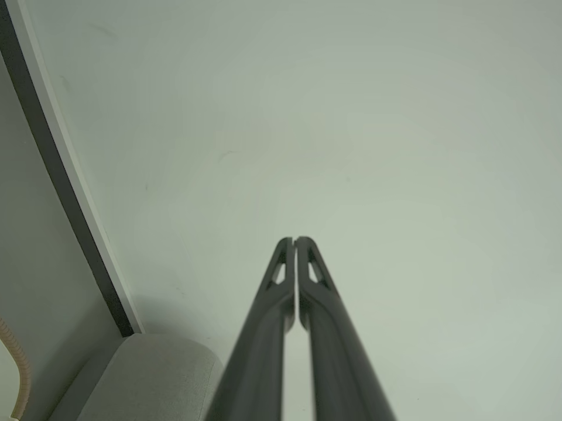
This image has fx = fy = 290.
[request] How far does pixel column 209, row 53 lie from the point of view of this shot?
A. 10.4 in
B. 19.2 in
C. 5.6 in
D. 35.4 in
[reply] B. 19.2 in
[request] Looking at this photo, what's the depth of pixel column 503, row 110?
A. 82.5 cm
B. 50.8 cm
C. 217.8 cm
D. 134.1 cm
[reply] B. 50.8 cm
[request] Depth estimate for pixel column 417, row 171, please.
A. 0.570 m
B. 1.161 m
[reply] A. 0.570 m
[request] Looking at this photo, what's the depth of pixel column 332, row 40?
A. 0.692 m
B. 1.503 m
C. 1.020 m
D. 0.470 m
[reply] D. 0.470 m
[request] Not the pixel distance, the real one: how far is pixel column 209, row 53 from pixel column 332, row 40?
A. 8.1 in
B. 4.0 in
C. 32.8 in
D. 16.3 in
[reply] A. 8.1 in
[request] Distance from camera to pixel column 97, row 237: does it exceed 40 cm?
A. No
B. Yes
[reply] B. Yes
